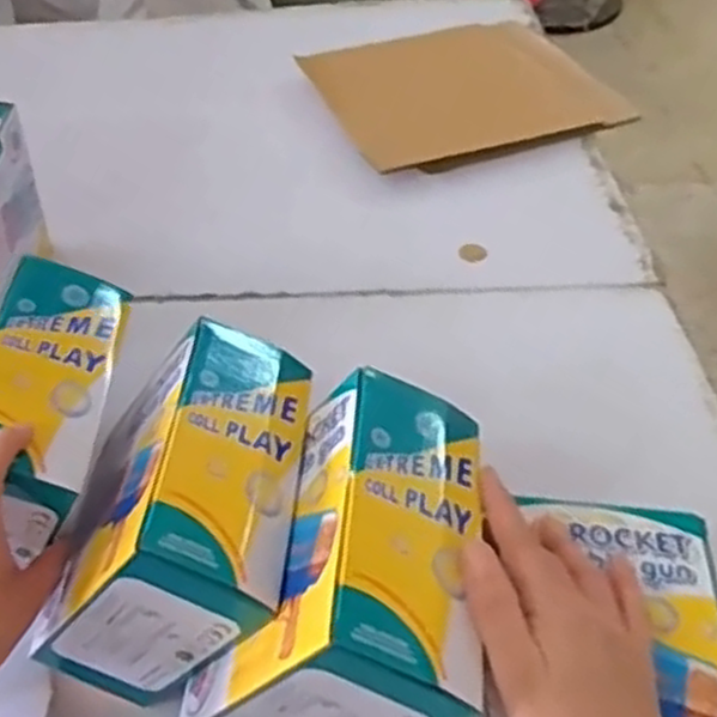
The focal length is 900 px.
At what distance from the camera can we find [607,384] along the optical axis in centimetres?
74.6

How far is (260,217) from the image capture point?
0.941 m

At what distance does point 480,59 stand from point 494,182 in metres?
0.264

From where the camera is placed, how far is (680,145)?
2.271 metres

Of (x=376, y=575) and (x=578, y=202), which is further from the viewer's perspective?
(x=578, y=202)

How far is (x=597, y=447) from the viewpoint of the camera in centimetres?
71.4

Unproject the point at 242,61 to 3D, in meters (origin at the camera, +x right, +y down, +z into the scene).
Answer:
(-0.140, -0.361, 1.048)

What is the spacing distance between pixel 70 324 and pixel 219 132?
47.5 centimetres

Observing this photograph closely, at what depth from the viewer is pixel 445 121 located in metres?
1.101

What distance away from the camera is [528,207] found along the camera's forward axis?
2.994 ft

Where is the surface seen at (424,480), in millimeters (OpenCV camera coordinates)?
(31, 60, 483)

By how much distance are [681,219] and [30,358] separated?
1.786 meters

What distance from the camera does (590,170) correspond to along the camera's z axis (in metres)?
0.934

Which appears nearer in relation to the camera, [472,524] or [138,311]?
[472,524]

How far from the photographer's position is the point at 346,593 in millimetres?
419

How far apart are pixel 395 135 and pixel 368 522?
744mm

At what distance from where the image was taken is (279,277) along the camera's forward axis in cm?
93.8

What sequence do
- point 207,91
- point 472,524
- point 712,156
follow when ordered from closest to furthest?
1. point 472,524
2. point 207,91
3. point 712,156

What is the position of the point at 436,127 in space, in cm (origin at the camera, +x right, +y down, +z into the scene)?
(9.3, -28.5, 110.1)

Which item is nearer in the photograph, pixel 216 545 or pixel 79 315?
pixel 216 545

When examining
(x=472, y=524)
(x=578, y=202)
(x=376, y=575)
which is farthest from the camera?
(x=578, y=202)

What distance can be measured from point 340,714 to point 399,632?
0.062 metres

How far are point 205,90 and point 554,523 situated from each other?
67.1 cm
